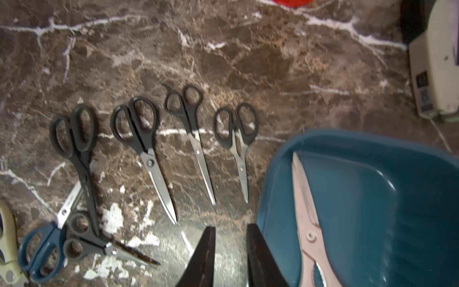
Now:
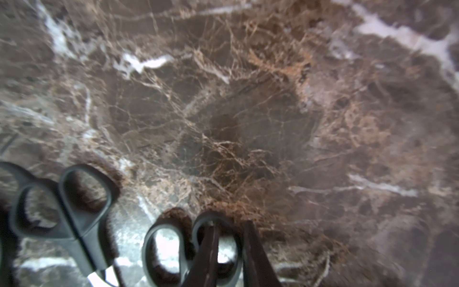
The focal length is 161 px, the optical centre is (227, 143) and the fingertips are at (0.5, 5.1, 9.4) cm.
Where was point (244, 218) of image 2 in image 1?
[259, 109]
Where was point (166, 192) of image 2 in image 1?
[223, 97]
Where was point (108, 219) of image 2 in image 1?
[197, 110]
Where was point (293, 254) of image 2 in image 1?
[284, 126]
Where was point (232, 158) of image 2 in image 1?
[252, 81]
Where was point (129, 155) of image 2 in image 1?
[208, 82]
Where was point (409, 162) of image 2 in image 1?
[341, 77]
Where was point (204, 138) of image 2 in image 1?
[240, 73]
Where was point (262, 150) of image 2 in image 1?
[266, 76]
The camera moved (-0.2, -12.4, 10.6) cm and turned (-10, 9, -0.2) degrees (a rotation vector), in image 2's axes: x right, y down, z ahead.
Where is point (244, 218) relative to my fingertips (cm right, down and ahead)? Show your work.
In image 1: (259, 109)
Lens distortion: small
Corrected for the turn = (259, 109) rotated by (10, -9, 0.2) degrees = (234, 79)
Shift in y = 79 - 218 = -139 px
Pixels from centre = 79 - 143 = -64 px
Depth = (focal length * move down - pixels from centre * move ahead) / shift = (161 * (-12.4) - (-64) * 10.6) / (-139) = (-1996.4 - (-678.4)) / (-139) = -1318 / (-139) = 9.5 cm
Right of the camera ~ 1.0 cm
Down from the camera ~ 4.1 cm
Offset = (right, down, depth) - fingertips = (1.0, 4.1, 9.5) - (0.5, 5.1, 9.4) = (0.5, -1.0, 0.1) cm
If I closed now, would that point be between the fingertips? yes
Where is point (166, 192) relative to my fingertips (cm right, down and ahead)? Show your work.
In image 1: (223, 97)
Lens distortion: small, but non-square pixels can throw off triangulation
Estimated depth ~ 9.9 cm
Right of the camera ~ -3.7 cm
Down from the camera ~ 2.8 cm
Offset = (right, down, depth) - fingertips = (-3.7, 2.8, 9.9) - (0.5, 5.1, 9.4) = (-4.2, -2.3, 0.5) cm
If I closed now, would that point be between the fingertips? no
